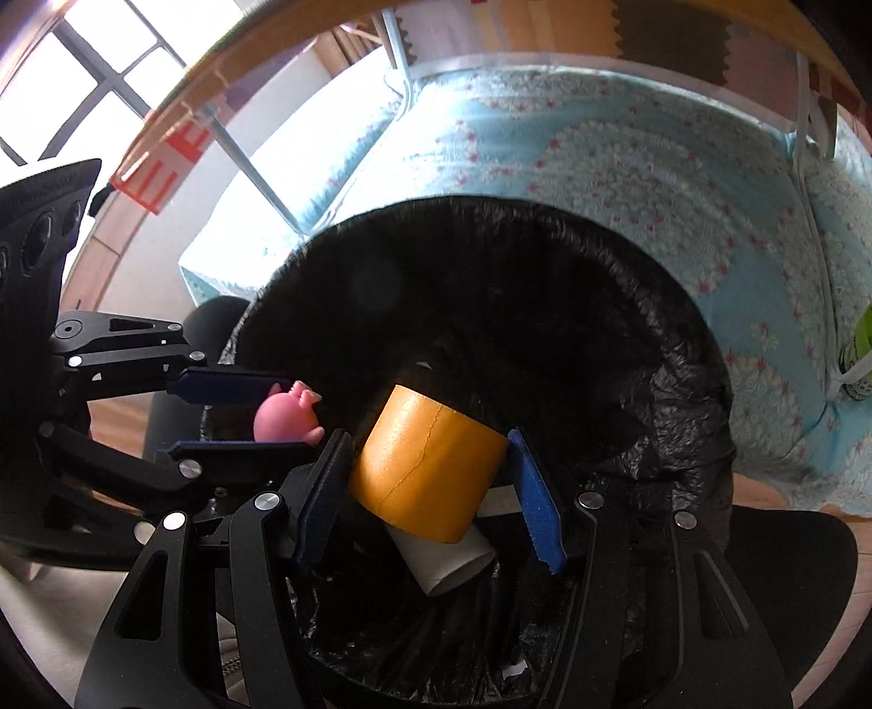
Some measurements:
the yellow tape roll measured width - 42 millimeters
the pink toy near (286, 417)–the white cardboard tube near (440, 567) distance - 147 millimeters
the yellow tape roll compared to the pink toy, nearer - the yellow tape roll
